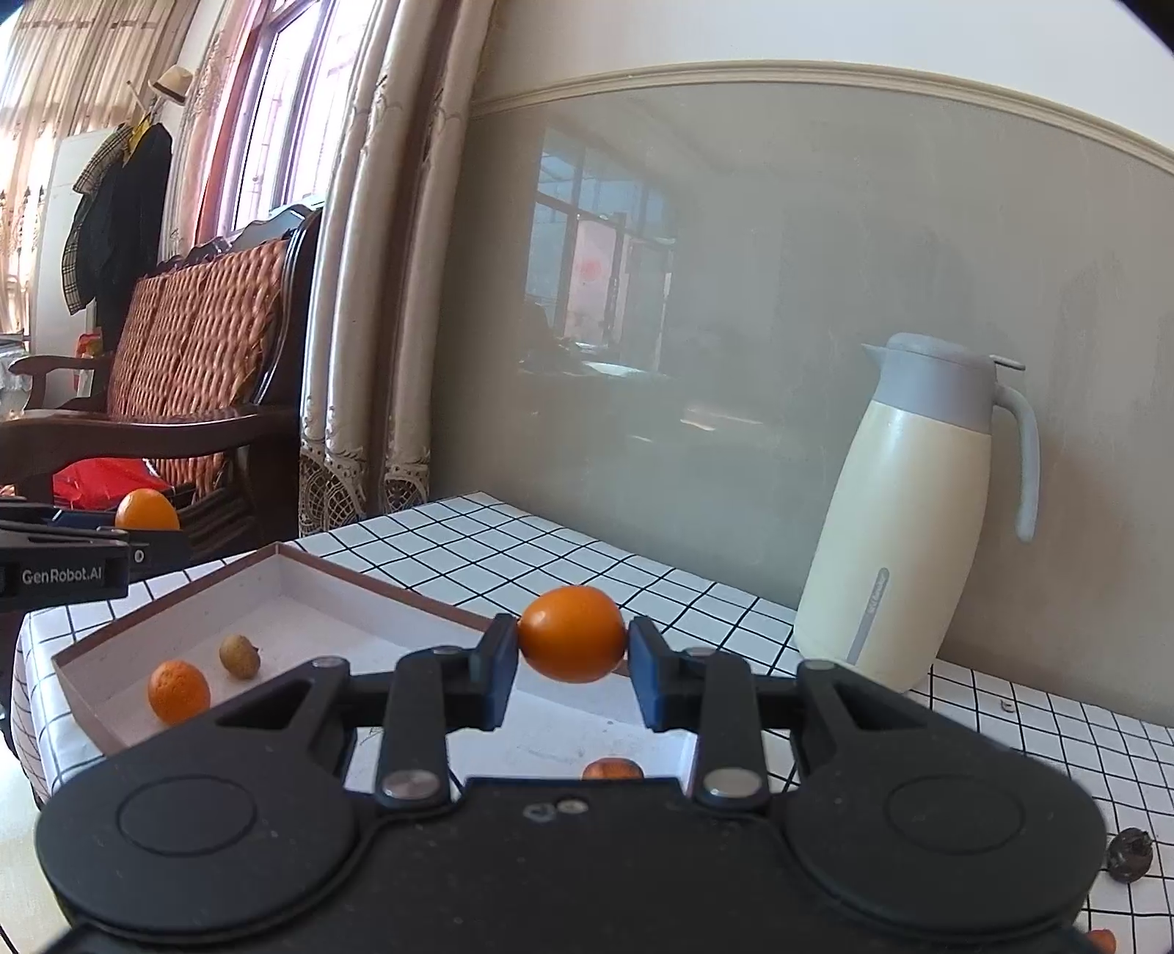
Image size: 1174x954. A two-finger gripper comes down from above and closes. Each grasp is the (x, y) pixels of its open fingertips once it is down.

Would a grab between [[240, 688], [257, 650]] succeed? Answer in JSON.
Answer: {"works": true}

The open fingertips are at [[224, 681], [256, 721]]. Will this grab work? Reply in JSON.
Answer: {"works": false, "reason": "misses"}

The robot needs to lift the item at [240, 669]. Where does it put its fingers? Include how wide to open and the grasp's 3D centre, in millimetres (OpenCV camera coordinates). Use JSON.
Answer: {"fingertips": [[200, 655], [288, 678]], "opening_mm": 69, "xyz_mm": [-212, 108, 292]}

